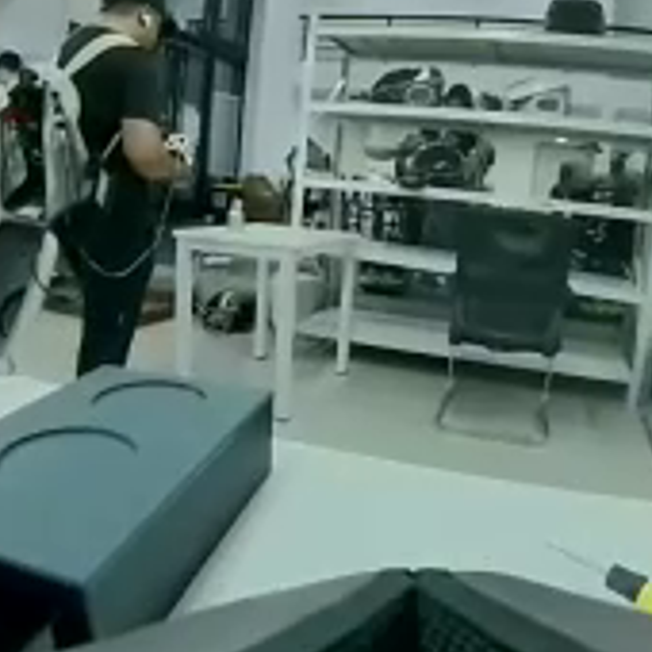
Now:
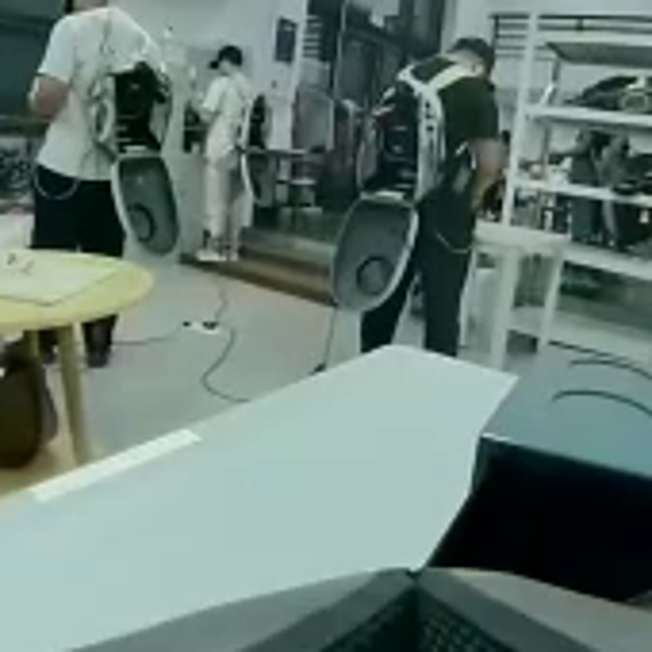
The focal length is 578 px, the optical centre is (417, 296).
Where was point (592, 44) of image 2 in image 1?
[382, 38]
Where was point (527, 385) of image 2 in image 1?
[4, 420]
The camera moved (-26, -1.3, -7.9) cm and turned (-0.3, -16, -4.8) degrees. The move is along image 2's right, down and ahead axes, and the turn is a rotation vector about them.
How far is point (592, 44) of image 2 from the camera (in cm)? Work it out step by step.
Same point in image 1: (382, 38)
Lens distortion: too large to triangulate
Depth by eye ≈ 301.6 cm
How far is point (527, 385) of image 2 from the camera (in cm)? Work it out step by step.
Same point in image 1: (4, 420)
Lens distortion: too large to triangulate
Depth by eye ≈ 46.2 cm
